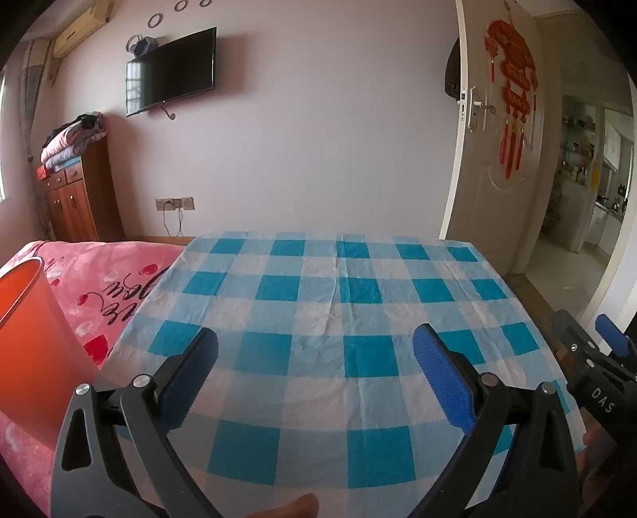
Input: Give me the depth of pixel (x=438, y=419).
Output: 173 millimetres.
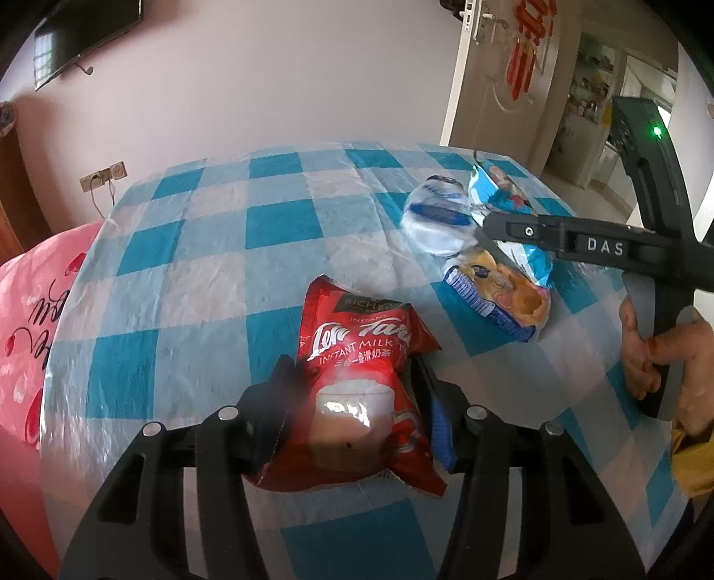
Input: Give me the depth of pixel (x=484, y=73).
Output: 715 millimetres.
